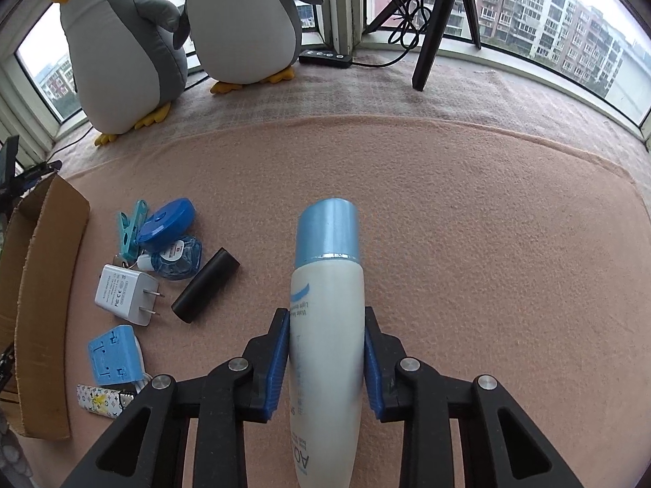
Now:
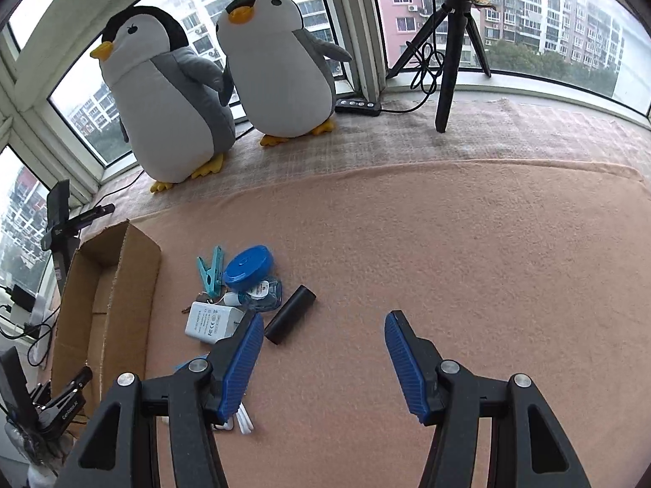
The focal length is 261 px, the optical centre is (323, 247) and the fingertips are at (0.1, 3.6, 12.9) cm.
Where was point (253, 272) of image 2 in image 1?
[165, 229]
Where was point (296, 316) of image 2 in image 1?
[213, 288]
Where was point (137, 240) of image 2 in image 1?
[61, 196]
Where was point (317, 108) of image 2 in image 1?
[278, 53]
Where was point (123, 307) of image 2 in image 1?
[40, 271]
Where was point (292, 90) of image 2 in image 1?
[249, 31]
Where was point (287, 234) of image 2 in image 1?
[218, 187]
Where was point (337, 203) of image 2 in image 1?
[282, 152]
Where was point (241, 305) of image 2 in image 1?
[154, 271]
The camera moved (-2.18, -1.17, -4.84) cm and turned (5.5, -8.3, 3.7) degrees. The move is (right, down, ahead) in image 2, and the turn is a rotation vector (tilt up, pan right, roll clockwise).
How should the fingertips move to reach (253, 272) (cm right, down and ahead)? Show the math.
Same point in image 1: (165, 229)
Lens distortion: too large to triangulate
Estimated depth ≈ 20.6 cm
Right of the camera ≈ -5.7 cm
Down from the camera ≈ 2.1 cm
Offset = (right, down, depth) - fingertips = (-5.7, 2.1, 20.6) - (0.1, 3.6, 12.9) = (-5.8, -1.5, 7.7) cm
Between the fingers? no
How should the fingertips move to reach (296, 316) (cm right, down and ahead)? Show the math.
Same point in image 1: (213, 288)
Lens distortion: too large to triangulate
Estimated depth ≈ 19.8 cm
Right of the camera ≈ -2.1 cm
Down from the camera ≈ 5.4 cm
Offset = (right, down, depth) - fingertips = (-2.1, 5.4, 19.8) - (0.1, 3.6, 12.9) = (-2.2, 1.8, 6.9) cm
Between the fingers? no
